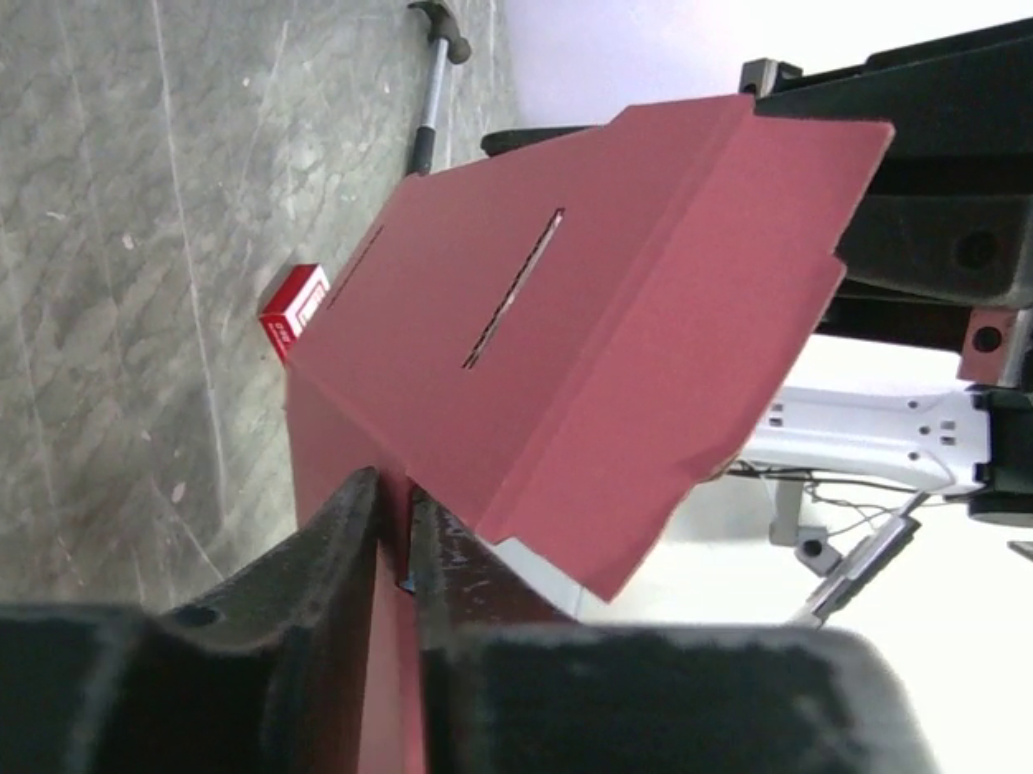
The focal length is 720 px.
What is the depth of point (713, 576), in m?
1.267
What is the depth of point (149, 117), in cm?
25.1
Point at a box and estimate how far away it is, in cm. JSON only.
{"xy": [301, 289], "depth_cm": 32.1}
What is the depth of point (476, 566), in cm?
9.3
